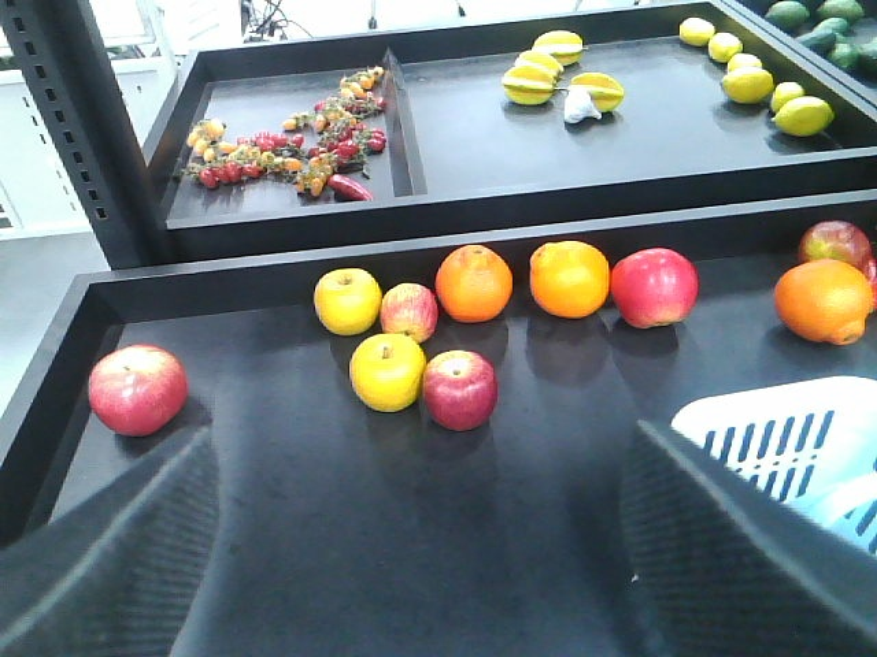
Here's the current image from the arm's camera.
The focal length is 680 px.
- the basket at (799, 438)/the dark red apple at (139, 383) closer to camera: basket
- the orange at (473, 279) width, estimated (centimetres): 9
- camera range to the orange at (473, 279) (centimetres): 77
